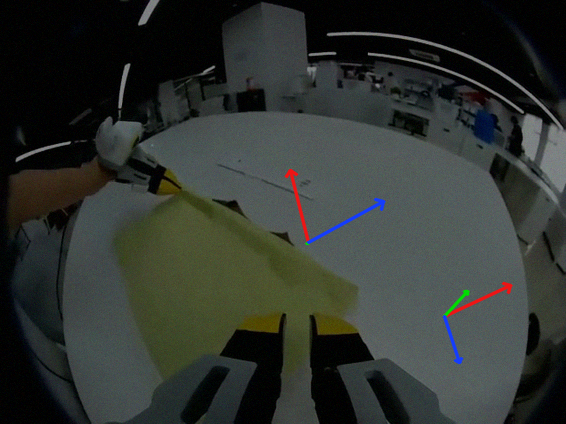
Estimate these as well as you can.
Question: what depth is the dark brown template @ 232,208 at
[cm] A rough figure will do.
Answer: 28

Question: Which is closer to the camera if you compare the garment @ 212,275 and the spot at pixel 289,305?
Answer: spot at pixel 289,305

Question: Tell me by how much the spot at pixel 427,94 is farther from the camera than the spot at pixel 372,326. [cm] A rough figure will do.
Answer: 293

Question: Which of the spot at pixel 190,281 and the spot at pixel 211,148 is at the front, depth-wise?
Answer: spot at pixel 190,281

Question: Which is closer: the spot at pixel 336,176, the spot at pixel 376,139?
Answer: spot at pixel 336,176

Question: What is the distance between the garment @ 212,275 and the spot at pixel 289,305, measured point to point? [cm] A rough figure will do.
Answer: 9

